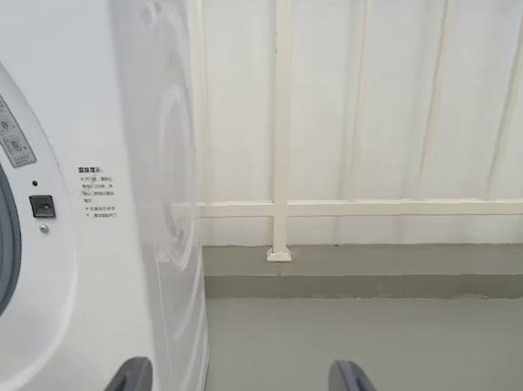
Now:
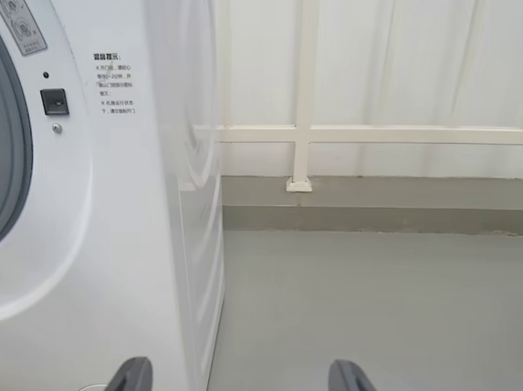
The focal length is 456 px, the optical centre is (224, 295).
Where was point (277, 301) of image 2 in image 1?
[259, 370]
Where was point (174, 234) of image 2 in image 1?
[154, 320]
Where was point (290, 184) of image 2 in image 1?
[270, 254]
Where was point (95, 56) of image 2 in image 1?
[80, 170]
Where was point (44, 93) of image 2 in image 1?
[32, 198]
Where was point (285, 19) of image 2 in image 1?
[260, 106]
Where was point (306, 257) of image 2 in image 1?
[287, 325]
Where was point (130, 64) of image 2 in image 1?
[111, 176]
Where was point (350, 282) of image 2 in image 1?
[330, 350]
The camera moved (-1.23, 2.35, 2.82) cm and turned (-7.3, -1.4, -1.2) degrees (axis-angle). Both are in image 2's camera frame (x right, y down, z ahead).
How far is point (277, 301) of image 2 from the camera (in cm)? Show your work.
Same point in image 1: (259, 370)
Lens distortion: small
Corrected for the turn = (259, 370) rotated by (7.3, 1.4, 1.2) degrees = (269, 312)
Disparity in y = 312 - 301 = 11 px
Pixels from centre = 312 - 295 = 17 px
Depth = (focal length * move down - pixels from centre * move ahead) / disparity = (456 * 2.35 - 17 * 2.82) / 11 = (1071.6 - 47.94) / 11 = 1023.66 / 11 = 93.1 cm
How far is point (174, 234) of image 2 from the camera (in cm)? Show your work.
Same point in image 1: (154, 320)
Lens distortion: small
Corrected for the turn = (154, 320) rotated by (7.3, 1.4, 1.2) degrees = (165, 260)
Disparity in y = 260 - 234 = 26 px
Pixels from centre = 260 - 295 = -35 px
Depth = (focal length * move down - pixels from centre * move ahead) / disparity = (456 * 2.35 - (-35) * 2.82) / 26 = (1071.6 - (-98.7)) / 26 = 1170.3 / 26 = 45.0 cm
